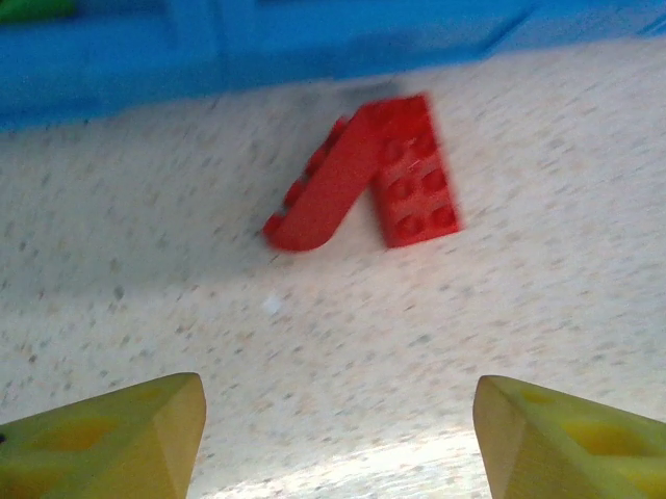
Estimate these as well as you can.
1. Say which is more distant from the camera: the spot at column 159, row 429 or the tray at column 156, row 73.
tray at column 156, row 73
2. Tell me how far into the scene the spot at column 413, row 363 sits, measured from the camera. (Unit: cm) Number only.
18.9
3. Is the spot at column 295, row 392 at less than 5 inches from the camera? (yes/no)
No.
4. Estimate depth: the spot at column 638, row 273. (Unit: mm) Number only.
214
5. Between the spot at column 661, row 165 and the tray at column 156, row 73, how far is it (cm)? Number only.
25.4
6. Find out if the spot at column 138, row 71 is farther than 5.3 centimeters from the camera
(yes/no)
Yes.
